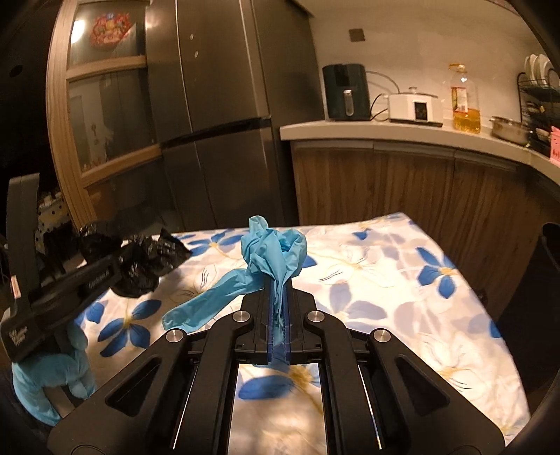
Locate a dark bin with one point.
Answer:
(539,315)

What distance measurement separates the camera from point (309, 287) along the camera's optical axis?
23.9 cm

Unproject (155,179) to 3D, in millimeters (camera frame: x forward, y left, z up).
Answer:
(1113, 732, 262)

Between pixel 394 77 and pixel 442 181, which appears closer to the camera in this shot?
pixel 442 181

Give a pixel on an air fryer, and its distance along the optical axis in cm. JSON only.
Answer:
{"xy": [347, 90], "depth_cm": 79.5}

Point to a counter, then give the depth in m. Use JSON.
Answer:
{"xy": [385, 129], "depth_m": 0.570}

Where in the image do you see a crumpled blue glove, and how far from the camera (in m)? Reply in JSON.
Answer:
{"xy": [273, 252], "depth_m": 0.119}

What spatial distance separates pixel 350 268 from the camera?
266 mm

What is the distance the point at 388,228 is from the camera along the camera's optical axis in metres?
0.35

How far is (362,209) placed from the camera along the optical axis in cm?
76.0

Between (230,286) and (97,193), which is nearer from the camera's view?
(230,286)

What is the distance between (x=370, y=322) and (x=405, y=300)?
0.06m

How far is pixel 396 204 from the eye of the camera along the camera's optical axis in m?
0.68

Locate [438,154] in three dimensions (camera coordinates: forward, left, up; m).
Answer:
(0.519, -0.523, 0.222)

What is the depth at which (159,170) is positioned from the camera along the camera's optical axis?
44.31 inches

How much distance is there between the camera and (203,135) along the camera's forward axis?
31.96 inches

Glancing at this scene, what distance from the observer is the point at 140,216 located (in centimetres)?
107.4

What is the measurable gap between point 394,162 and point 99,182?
131.4 centimetres

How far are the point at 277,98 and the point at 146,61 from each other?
0.89m

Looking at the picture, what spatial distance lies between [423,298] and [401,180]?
21.80 inches

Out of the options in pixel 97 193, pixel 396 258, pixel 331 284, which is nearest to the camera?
pixel 331 284
